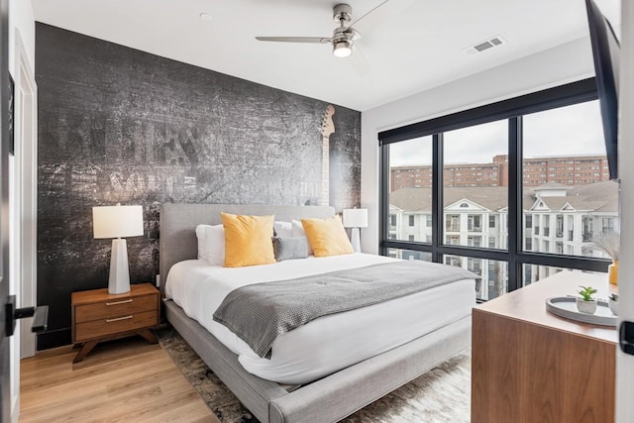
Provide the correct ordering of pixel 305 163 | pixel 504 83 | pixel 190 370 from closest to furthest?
pixel 190 370 < pixel 504 83 < pixel 305 163

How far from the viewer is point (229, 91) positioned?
376 centimetres

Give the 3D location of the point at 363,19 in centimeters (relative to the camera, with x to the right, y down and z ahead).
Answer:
(33, -139, 230)

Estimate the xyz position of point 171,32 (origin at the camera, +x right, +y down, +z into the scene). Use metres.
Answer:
(-1.32, -1.63, 2.88)

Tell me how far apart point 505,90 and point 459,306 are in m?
2.40

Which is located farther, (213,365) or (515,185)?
(515,185)

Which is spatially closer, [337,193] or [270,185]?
[270,185]

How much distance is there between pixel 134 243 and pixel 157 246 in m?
0.21

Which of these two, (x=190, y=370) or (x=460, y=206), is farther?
(x=460, y=206)

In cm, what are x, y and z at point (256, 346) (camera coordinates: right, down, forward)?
(-31, 68, 160)

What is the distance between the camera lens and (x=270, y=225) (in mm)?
3369

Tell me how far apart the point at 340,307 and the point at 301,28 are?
2.40 meters

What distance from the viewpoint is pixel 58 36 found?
111 inches

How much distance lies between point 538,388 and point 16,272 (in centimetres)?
275

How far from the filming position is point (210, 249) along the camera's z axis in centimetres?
311

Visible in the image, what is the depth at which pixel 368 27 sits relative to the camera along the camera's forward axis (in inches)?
94.4

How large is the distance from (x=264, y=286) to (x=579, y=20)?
130 inches

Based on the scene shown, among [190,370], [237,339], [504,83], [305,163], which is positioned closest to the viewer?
[237,339]

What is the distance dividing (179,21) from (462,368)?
3641 mm

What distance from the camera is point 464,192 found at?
3.95 meters

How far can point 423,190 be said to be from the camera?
173 inches

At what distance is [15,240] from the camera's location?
73.7 inches

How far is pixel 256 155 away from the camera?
3.97 m
